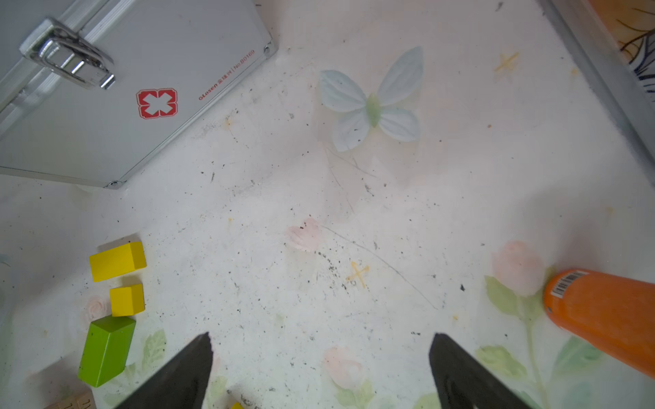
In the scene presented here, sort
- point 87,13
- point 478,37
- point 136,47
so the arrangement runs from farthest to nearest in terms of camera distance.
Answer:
point 478,37 > point 136,47 > point 87,13

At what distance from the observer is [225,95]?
0.259m

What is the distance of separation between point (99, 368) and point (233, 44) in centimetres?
34.6

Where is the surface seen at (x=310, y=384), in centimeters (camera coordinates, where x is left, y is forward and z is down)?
(1.1, 23.7, 16.2)

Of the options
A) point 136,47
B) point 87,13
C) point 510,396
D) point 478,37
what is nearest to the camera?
point 510,396

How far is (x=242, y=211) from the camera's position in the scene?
25.4cm

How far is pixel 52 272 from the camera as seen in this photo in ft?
0.990

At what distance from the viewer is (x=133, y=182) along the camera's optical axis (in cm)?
28.1

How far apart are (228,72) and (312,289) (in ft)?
0.745

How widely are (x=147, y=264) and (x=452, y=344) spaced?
320 millimetres

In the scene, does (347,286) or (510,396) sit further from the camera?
(347,286)

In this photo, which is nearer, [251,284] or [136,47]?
[136,47]

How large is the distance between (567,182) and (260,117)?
0.972 feet

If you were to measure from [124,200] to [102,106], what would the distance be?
12.8cm

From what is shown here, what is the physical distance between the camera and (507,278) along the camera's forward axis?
0.678 ft

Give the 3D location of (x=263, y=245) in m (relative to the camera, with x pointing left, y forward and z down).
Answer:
(0.063, 0.249, 0.030)

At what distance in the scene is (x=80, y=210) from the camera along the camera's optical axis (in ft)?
0.967

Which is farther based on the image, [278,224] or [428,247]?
[278,224]

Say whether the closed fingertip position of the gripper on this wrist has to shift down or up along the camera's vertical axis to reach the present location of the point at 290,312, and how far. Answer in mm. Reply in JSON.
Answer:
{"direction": "down", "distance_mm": 44}

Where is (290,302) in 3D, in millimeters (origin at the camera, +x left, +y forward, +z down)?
(34, 242, 85)

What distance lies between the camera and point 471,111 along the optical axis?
21.5cm

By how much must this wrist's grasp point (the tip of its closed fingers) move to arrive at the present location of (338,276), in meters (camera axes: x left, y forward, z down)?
(-0.018, 0.139, 0.007)

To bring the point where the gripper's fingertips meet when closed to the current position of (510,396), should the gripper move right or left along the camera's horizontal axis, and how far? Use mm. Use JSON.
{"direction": "right", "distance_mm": 53}

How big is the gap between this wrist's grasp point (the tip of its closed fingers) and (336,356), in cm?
16.2

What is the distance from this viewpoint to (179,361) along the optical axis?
0.247 ft

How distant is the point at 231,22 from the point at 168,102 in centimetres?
9.3

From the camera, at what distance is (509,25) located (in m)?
0.210
